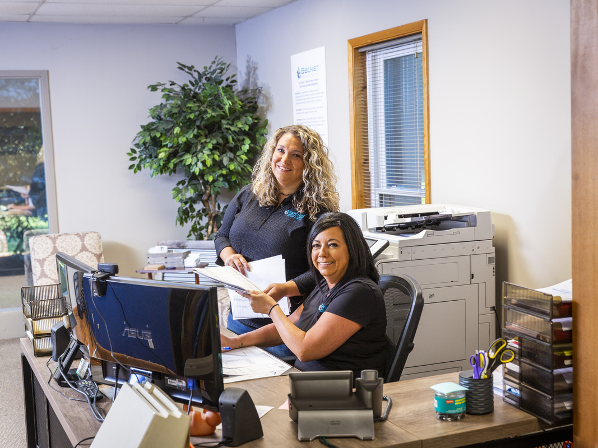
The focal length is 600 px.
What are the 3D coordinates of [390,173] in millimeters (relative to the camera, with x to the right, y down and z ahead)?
(632, -345, 4115)

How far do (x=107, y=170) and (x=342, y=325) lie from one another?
13.3 ft

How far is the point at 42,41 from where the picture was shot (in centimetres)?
504

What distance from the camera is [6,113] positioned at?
16.6 ft

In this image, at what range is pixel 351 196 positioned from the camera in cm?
435

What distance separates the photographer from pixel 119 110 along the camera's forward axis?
5344 mm

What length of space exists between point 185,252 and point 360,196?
59.8 inches

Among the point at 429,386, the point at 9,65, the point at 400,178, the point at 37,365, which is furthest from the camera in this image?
the point at 9,65

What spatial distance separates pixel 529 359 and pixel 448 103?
86.8 inches

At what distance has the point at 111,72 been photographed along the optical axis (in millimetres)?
5284

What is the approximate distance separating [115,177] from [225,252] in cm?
318

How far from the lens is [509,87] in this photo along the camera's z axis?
314cm

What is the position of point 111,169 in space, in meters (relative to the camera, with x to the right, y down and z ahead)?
(-1.70, -0.50, 5.37)

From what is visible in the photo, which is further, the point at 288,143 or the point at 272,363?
the point at 288,143

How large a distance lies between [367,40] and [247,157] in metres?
1.54

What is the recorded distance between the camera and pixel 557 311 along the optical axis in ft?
5.07

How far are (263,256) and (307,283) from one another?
24cm

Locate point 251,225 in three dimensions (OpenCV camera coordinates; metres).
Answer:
(-0.20, 0.01, 2.50)

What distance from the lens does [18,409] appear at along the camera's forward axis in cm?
363

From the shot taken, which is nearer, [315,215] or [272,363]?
[272,363]

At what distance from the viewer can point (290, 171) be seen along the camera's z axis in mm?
2432

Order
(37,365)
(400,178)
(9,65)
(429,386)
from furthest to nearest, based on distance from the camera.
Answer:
(9,65) → (400,178) → (37,365) → (429,386)
